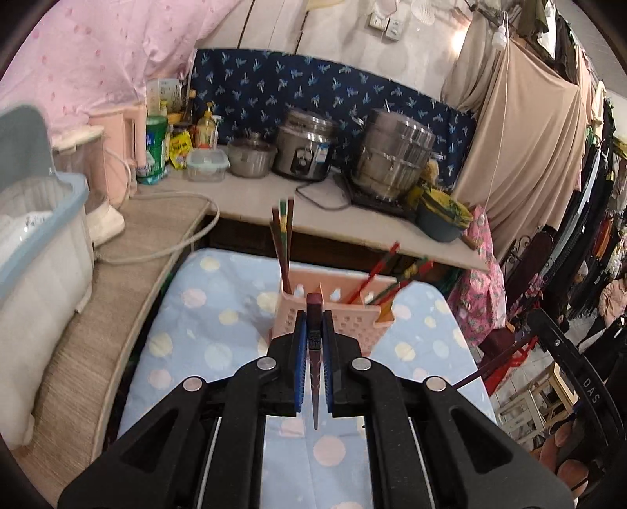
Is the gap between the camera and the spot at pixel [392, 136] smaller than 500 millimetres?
no
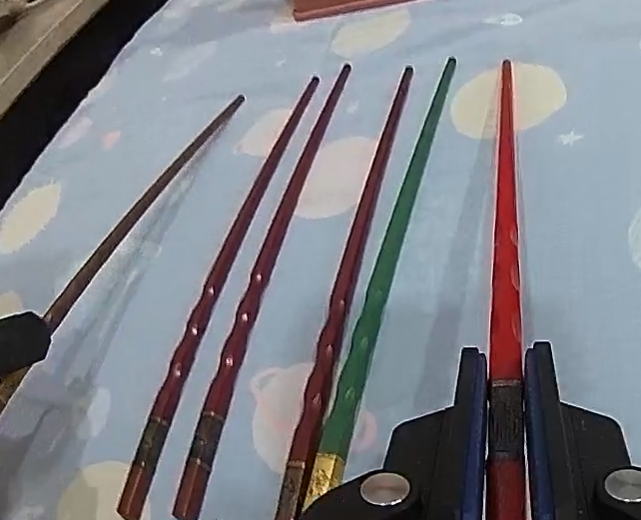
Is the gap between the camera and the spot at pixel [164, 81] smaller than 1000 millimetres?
yes
